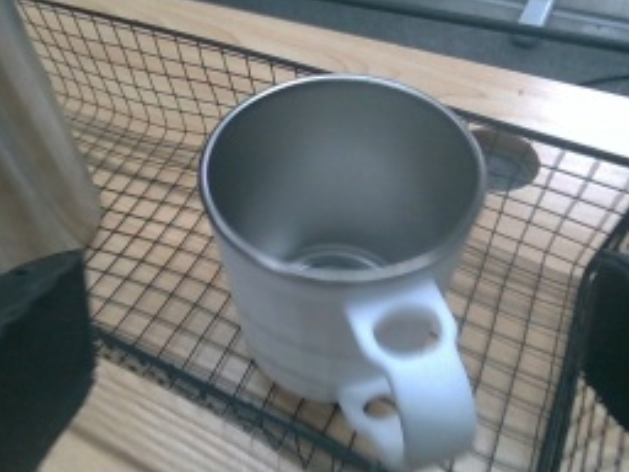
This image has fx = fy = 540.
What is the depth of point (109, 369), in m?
0.237
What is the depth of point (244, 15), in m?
0.409
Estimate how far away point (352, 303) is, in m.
0.143
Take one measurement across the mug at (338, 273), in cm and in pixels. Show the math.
Physical size ≈ 11.9 cm
Endpoints: (333, 401), (346, 74)
Apparent size = √((346 − 333)² + (401 − 74)²) = 327 px
